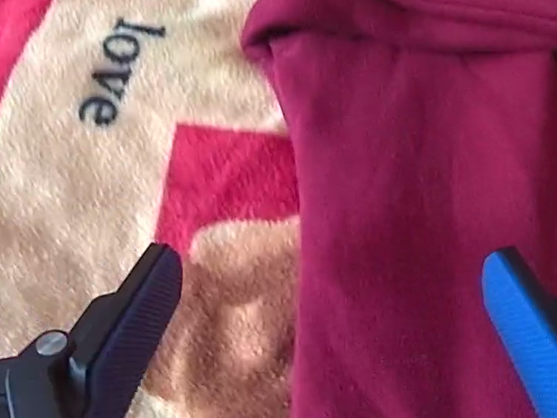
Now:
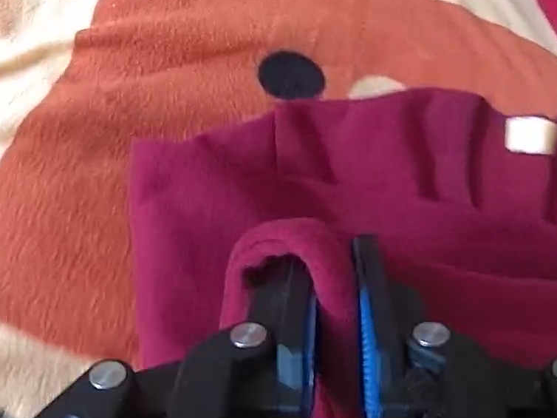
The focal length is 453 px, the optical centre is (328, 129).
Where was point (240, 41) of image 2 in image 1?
out of view
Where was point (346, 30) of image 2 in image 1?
out of view
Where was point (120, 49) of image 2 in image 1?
out of view
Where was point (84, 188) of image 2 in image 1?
out of view
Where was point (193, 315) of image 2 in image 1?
out of view
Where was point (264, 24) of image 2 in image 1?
out of view
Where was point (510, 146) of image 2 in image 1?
out of view
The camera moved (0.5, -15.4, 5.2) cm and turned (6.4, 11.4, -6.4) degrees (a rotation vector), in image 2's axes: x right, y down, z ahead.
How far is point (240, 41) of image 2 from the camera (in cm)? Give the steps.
Match in image 1: out of view, so can't triangulate
Depth ≈ 22.6 cm
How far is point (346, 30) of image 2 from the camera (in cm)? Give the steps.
Match in image 1: out of view, so can't triangulate
Depth ≈ 24.8 cm
